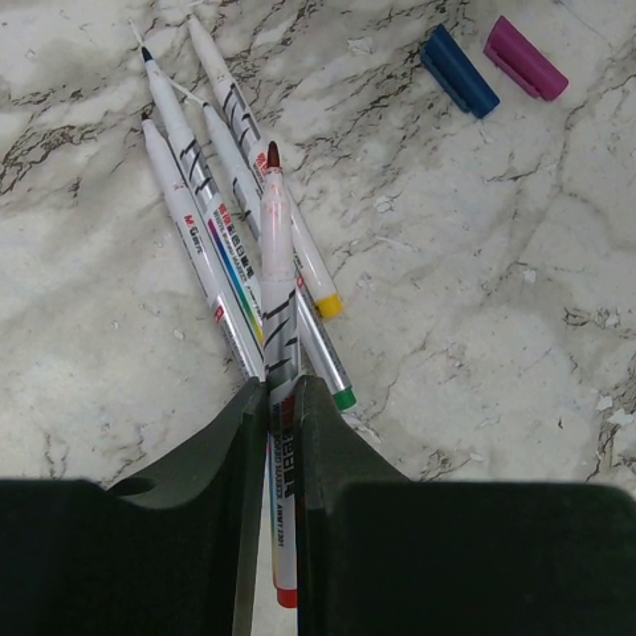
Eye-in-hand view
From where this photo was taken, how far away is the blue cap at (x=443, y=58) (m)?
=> approximately 0.216 metres
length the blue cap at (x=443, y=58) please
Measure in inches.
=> approximately 1.5 inches
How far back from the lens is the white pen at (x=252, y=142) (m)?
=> approximately 0.198 metres
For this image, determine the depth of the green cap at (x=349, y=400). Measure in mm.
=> approximately 202 millimetres
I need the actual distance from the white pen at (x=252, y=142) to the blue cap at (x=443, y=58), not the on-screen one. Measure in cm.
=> approximately 9.0 centimetres
